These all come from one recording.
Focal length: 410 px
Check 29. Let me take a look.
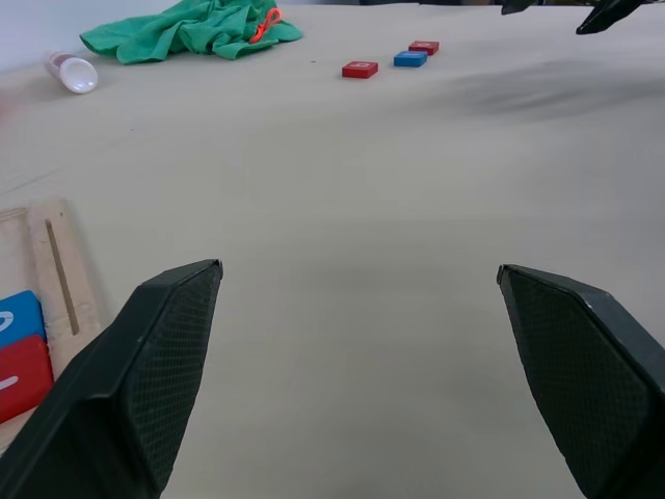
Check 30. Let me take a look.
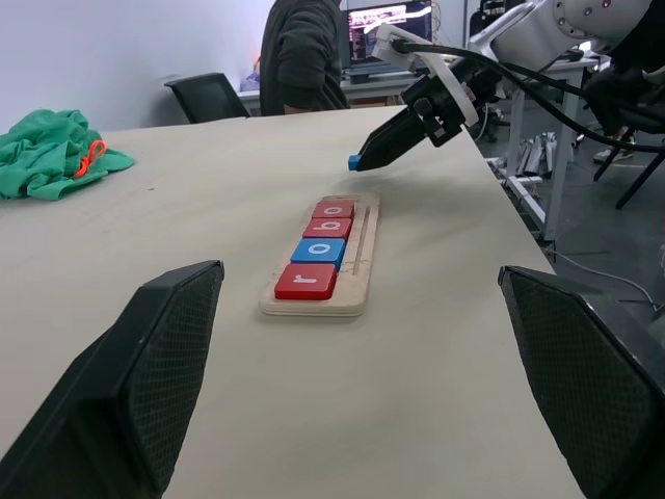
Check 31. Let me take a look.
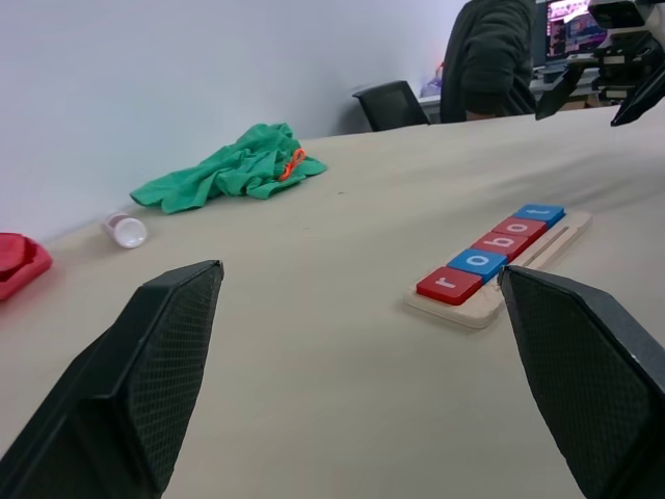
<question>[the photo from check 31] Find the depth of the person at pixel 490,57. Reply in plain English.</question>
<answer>That's 36.6 inches.</answer>
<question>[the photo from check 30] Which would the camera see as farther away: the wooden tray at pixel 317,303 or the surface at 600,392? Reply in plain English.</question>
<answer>The more distant is the wooden tray at pixel 317,303.</answer>
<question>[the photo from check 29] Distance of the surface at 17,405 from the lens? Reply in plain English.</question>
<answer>Somewhere near 5.2 inches.</answer>
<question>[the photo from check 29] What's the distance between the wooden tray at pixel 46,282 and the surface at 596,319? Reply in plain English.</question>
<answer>It's about 8.1 inches.</answer>
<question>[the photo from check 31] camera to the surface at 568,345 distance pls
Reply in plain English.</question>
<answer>The depth is 2.9 inches.</answer>
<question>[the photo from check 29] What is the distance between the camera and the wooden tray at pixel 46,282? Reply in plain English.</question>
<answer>Somewhere near 7.1 inches.</answer>
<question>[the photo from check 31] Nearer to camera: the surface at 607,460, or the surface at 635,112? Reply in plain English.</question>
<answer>The surface at 607,460 is in front.</answer>
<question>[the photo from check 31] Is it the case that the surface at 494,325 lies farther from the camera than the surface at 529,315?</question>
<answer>Yes.</answer>
